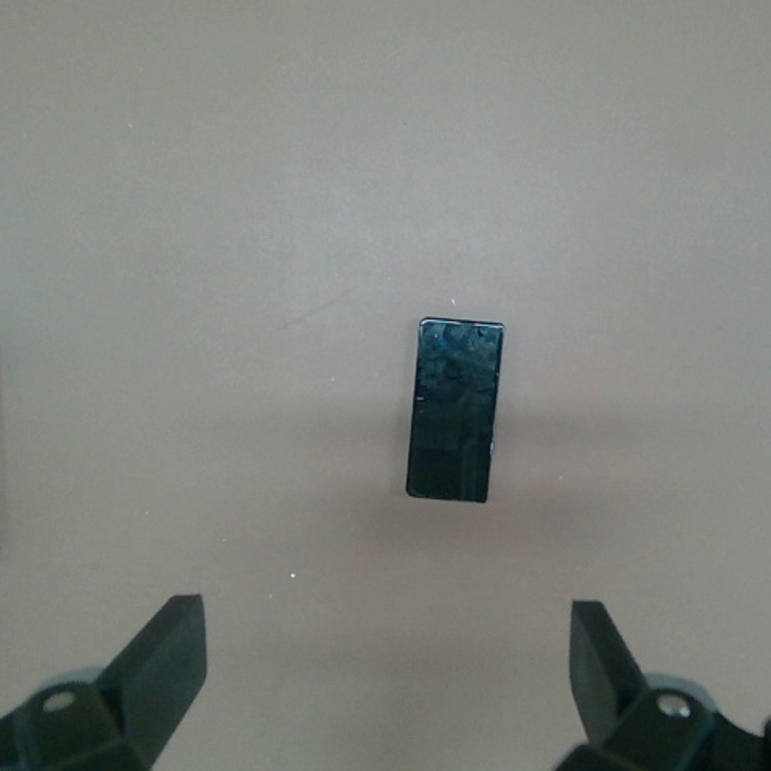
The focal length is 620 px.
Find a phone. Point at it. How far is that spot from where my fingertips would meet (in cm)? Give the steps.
Where the fingertips would meet: at (393, 614), depth ~ 16.4 cm
Phone: at (456, 352), depth ~ 52.8 cm
Forward = object depth - fingertip depth = 52.8 - 16.4 = 36.4 cm
Right of the fingertips ~ 3.0 cm
Down from the fingertips ~ -9.0 cm
Total distance = sqrt(forward**2 + right**2 + down**2) = sqrt(36.4**2 + 3.0**2 + (-9.0)**2) = 37.6 cm
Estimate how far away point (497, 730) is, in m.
0.574
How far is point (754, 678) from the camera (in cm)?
56.7
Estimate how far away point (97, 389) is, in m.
0.538
